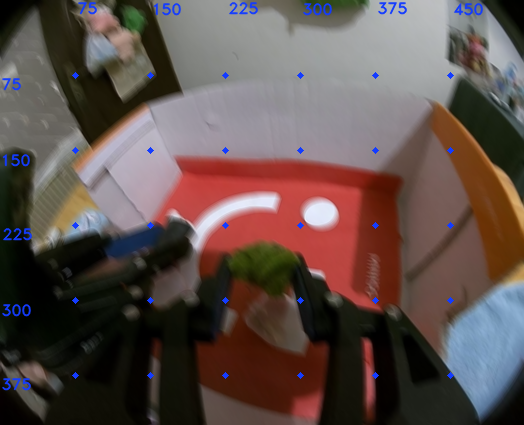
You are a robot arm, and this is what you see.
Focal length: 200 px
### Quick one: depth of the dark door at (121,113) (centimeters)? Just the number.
90.1

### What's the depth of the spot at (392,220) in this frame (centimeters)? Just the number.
15.8

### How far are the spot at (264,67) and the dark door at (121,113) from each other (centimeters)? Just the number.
90.2

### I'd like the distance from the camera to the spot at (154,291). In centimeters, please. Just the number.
14.2

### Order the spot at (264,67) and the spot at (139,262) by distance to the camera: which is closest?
spot at (139,262)

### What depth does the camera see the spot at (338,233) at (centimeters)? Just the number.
16.4

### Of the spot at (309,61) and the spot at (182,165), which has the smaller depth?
spot at (182,165)

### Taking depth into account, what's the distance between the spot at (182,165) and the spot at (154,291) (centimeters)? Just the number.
15.9

